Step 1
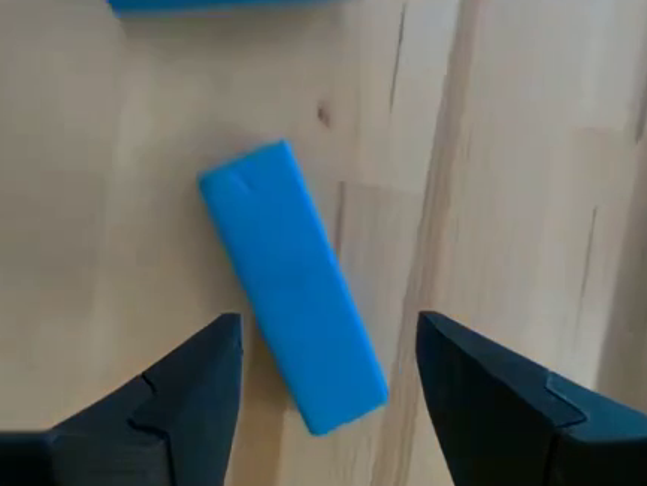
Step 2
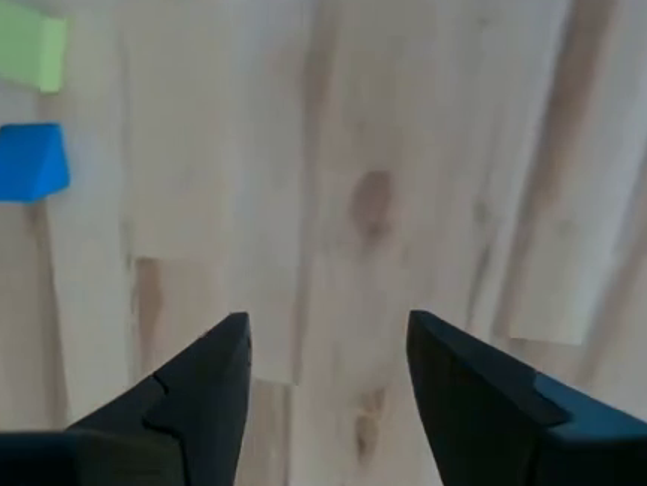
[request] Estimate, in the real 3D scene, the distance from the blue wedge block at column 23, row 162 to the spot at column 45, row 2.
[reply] 0.070 m.
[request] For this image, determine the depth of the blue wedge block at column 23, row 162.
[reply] 0.206 m.
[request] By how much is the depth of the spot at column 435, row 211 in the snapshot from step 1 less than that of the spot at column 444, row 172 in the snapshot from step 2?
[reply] 0.072 m.
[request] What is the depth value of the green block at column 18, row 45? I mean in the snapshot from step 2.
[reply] 0.204 m.
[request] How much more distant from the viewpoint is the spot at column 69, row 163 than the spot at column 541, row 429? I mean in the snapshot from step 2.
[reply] 0.165 m.
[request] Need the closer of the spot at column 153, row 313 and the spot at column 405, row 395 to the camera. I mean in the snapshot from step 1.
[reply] The spot at column 153, row 313.
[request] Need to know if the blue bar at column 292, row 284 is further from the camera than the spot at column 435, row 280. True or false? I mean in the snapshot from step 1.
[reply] False.
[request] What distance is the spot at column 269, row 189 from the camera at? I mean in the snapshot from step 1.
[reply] 0.121 m.
